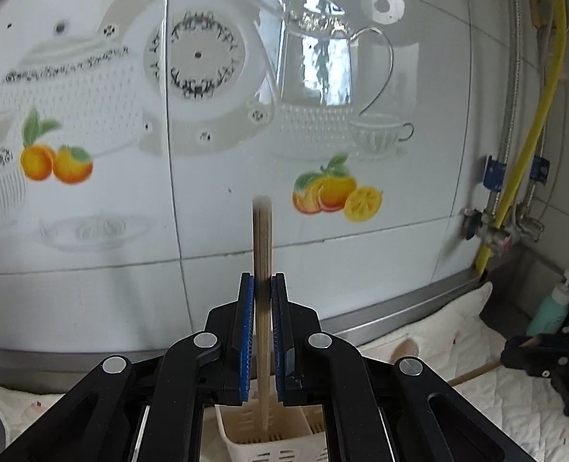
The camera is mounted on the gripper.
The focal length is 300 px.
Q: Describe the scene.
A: A black gripper with blue-edged fingers is positioned around some thin wooden sticks above a white compartmented holder on a kitchen counter. Behind it is a white tiled wall decorated with pictures of oranges and kitchenware. Pipes, including a yellow one, run along the right side.
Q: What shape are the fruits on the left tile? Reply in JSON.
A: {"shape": "round"}
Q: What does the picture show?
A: A gripper holds thin wooden sticks over a white holder in front of a decorated tiled kitchen wall.
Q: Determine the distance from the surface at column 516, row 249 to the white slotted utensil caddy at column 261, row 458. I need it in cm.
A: About 59.0 cm, straight-line.
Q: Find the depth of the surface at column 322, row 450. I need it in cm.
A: Close to 20.7 cm.
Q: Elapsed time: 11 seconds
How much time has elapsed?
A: 11 seconds
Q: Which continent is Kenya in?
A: Kenya is in Africa.
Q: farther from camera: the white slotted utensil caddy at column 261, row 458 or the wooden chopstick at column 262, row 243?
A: I think the white slotted utensil caddy.
